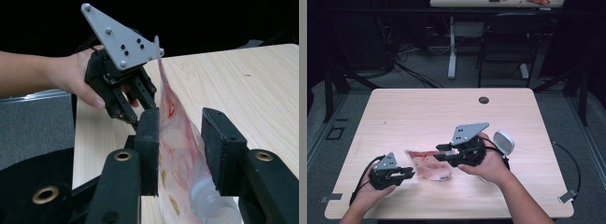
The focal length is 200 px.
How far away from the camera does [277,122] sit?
1.180 feet

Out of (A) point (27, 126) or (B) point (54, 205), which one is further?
(A) point (27, 126)

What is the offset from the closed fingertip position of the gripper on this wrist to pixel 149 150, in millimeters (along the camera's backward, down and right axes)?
(35, 8, -16)

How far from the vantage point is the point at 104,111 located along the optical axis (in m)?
0.397

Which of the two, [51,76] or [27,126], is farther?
[27,126]

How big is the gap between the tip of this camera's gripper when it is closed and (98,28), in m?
0.151

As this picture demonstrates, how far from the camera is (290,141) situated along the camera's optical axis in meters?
0.332

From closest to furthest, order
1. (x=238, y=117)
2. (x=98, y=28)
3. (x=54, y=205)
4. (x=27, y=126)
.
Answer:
(x=54, y=205), (x=98, y=28), (x=238, y=117), (x=27, y=126)

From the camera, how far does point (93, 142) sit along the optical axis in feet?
1.143

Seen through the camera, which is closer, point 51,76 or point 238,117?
point 51,76

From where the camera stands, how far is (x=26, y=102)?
133.8 centimetres

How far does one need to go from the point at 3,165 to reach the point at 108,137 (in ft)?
3.156

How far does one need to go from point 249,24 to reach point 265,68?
1071 mm

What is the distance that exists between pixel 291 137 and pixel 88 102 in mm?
339

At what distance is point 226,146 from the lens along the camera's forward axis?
7.5cm

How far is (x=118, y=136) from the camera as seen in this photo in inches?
13.94

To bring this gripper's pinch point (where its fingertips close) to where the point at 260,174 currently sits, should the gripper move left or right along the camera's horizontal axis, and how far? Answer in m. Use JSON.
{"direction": "right", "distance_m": 0.018}

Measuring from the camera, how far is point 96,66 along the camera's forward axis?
251mm

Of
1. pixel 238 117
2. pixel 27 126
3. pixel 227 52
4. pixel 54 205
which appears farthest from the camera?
pixel 27 126

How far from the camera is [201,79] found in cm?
45.0

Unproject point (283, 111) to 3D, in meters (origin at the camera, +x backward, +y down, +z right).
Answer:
(-0.378, -0.001, 0.262)

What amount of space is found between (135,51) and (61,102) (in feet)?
3.994

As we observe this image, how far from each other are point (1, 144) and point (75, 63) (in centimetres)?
111.6

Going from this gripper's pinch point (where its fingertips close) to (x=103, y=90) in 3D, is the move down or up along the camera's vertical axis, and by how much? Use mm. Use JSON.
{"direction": "up", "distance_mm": 34}

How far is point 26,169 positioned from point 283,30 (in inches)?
61.33

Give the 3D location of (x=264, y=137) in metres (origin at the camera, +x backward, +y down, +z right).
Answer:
(-0.339, 0.045, 0.199)

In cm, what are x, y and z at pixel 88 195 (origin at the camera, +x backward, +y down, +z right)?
(-6.9, 2.8, -2.0)
